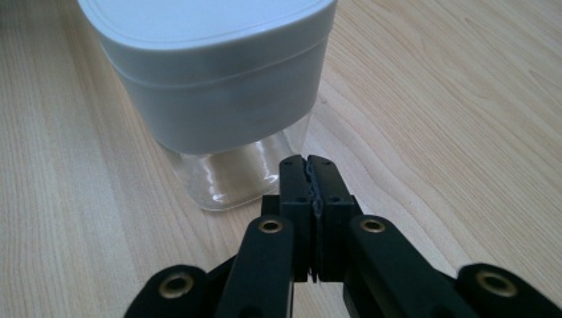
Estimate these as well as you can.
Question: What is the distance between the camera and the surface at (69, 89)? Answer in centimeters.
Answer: 20.5

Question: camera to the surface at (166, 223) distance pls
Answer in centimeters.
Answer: 16.3

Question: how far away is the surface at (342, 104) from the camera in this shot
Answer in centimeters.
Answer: 21.6

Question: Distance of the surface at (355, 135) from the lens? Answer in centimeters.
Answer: 20.2

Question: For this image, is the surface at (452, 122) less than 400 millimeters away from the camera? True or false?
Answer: true

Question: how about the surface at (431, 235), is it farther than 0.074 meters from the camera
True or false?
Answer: true

